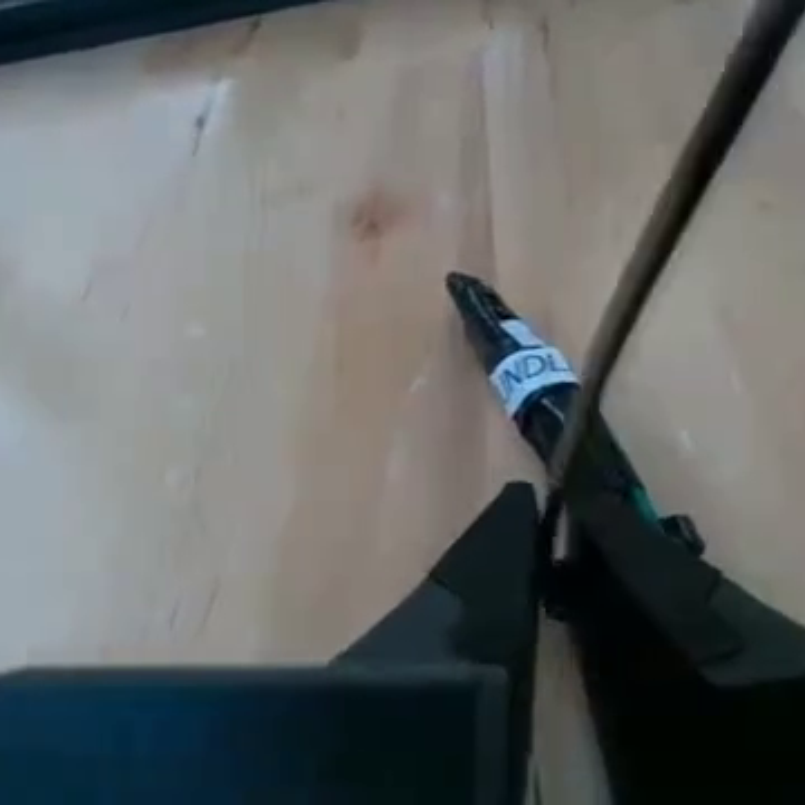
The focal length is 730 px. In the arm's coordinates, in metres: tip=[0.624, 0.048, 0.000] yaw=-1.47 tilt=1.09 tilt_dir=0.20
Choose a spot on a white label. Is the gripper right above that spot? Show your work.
White label: pixel (533, 370)
Where the gripper would land: (557, 526)
Error right in the image ≈ -0.002 m
Error up in the image ≈ 0.024 m
Image right, in the arm's axes = (cos(yaw), sin(yaw)) = (cos(-1.47), sin(-1.47)) = (0.101, -0.995)
Image up, in the arm's axes = (-sin(yaw), cos(yaw)) = (0.995, 0.101)
Move = error right × image right + error up × image up = -0.002 × (0.101, -0.995) + 0.024 × (0.995, 0.101) = (0.024, 0.004) m
Goal = tip + move = (0.624, 0.048) + (0.024, 0.004) = (0.648, 0.052) m
Length of the move = √(0.024² + 0.004²) = 0.024 m
Lined up (within 0.02 m)? 0.024 ≥ 0.02, so no
